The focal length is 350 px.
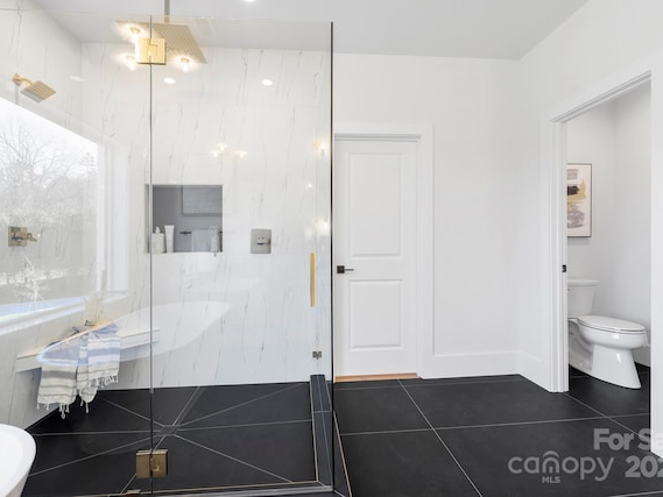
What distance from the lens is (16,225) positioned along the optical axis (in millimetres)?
1722

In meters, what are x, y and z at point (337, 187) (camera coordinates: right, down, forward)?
(0.05, -0.48, 2.80)

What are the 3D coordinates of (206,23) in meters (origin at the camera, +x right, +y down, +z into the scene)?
(-0.60, -1.09, 1.72)

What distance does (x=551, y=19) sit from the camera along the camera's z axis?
7.56ft

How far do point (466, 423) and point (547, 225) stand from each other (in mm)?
1474

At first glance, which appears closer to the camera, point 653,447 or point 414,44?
point 653,447

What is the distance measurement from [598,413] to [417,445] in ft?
4.03

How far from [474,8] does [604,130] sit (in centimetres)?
194

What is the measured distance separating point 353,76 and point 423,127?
67 centimetres

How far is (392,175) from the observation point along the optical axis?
2.85 m

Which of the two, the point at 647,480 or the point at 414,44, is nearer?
the point at 647,480

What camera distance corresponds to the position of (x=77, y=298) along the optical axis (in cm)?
176

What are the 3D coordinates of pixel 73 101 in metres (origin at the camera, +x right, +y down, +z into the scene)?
(-1.27, -0.73, 1.79)

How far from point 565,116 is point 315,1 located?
181 cm

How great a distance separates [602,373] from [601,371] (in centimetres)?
1

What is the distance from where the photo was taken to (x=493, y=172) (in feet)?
9.23

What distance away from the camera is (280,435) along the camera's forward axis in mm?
1660

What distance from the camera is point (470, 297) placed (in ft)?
9.23

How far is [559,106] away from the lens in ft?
7.75

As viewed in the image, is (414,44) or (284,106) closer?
(284,106)

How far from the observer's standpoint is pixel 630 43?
73.7 inches
